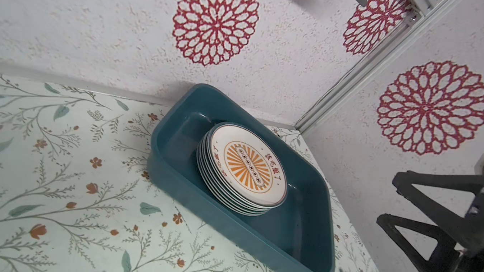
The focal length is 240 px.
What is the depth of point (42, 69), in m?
0.409
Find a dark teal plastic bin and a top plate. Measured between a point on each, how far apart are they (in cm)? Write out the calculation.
Dark teal plastic bin: at (287, 238), depth: about 46.7 cm
Top plate: at (246, 162), depth: about 46.1 cm
Offset across the image: about 16.1 cm
Depth offset = 46.7 - 46.1 = 0.6 cm
Distance = sqrt(offset across the image^2 + depth offset^2) = sqrt(16.1^2 + 0.6^2) = 16.1 cm
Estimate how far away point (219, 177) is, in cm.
38.9
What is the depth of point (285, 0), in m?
0.466
